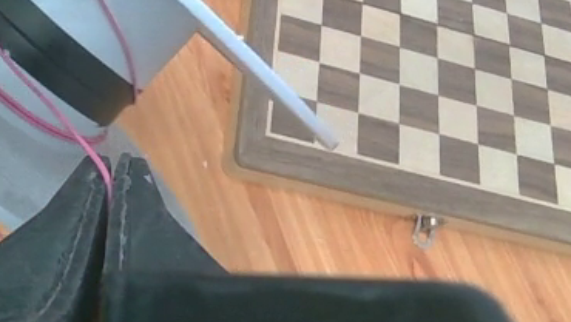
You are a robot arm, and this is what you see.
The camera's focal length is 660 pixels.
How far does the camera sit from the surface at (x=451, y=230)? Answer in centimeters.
50.0 cm, roughly.
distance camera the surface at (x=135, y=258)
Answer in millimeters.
About 88 mm from the camera.
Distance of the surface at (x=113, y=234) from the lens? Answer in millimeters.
Roughly 97 mm.
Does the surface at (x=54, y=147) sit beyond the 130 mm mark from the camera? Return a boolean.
True
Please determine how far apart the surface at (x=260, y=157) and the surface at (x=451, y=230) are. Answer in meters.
Somewhere around 0.155 m.
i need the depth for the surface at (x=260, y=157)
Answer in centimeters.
Roughly 42.6 cm from the viewpoint.
